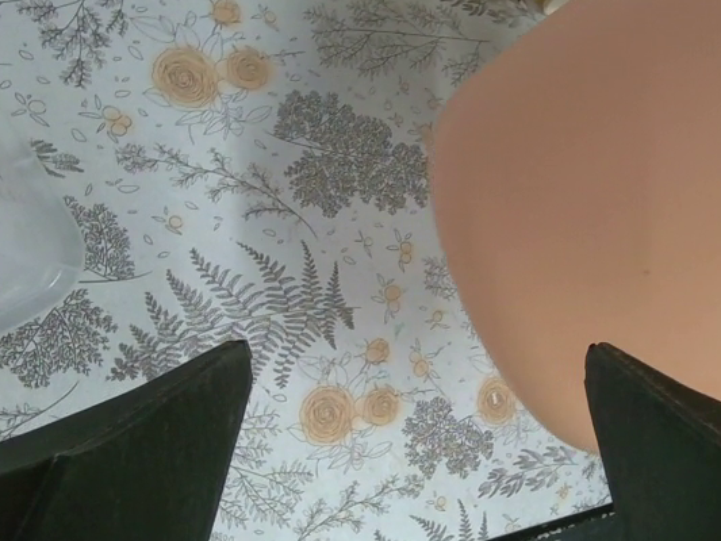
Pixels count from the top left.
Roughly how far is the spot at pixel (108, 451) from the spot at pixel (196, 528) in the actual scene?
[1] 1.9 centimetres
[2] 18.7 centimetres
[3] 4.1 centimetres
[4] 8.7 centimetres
3
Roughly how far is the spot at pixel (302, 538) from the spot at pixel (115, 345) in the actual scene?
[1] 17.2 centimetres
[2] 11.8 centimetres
1
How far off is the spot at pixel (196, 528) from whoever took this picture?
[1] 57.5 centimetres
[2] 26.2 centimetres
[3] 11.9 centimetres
3
